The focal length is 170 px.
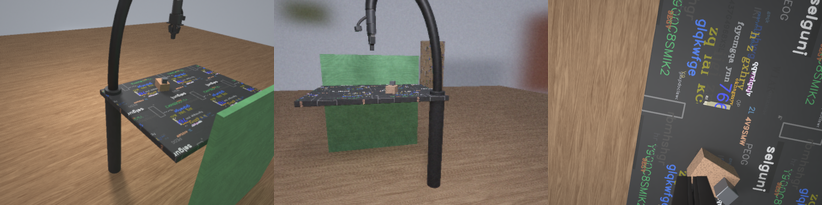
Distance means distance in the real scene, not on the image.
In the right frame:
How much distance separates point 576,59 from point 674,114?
829mm

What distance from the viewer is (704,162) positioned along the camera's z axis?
311 millimetres

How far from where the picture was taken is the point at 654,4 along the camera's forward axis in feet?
2.845

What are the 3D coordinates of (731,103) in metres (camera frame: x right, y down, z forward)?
(0.090, 0.002, 0.338)

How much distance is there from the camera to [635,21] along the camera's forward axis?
0.879m

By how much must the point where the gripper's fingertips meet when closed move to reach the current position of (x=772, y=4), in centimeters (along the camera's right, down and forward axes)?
(15.4, -22.8, 21.1)

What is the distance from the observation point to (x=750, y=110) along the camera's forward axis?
1.117 feet

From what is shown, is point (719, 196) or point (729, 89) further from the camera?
point (729, 89)

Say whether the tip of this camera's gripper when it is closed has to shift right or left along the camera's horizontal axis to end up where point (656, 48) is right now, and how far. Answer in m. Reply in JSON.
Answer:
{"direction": "left", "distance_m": 0.057}

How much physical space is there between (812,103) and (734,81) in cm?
16.1

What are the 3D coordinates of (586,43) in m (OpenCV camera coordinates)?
(-0.511, -0.308, 0.894)

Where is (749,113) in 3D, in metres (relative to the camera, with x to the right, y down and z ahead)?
(0.129, 0.022, 0.341)

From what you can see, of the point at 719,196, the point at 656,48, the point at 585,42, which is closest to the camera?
the point at 719,196

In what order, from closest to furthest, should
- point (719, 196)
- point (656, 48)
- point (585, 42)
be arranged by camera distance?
point (719, 196) < point (656, 48) < point (585, 42)

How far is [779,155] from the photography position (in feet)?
1.169

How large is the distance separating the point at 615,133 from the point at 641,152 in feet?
2.279

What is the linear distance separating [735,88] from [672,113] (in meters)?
0.133

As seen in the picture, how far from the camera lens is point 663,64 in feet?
1.064

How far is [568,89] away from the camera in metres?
0.931

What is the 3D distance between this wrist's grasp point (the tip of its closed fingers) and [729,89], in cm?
26.1

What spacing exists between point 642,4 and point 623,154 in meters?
0.819

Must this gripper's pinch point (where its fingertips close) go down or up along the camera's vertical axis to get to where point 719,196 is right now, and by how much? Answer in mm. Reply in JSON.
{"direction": "down", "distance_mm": 108}

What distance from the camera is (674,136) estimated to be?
1.140ft

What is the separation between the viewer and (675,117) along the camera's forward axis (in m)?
0.341

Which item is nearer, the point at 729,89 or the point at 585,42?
the point at 729,89

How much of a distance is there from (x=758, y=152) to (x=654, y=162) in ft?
0.709
